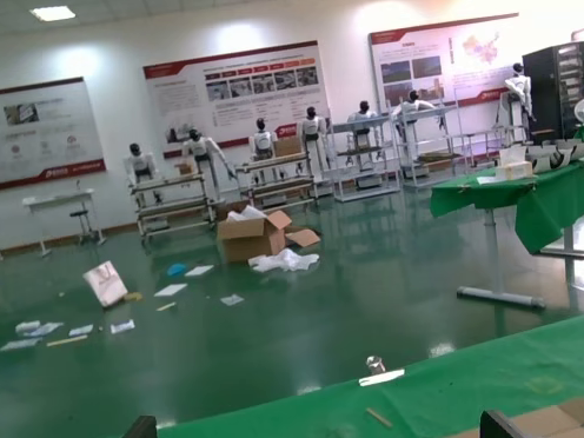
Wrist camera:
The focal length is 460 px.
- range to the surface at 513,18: 742.7 cm.
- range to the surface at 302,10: 717.3 cm.
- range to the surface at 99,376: 281.7 cm.
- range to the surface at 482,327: 246.6 cm.
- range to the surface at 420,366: 75.0 cm.
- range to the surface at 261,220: 439.4 cm.
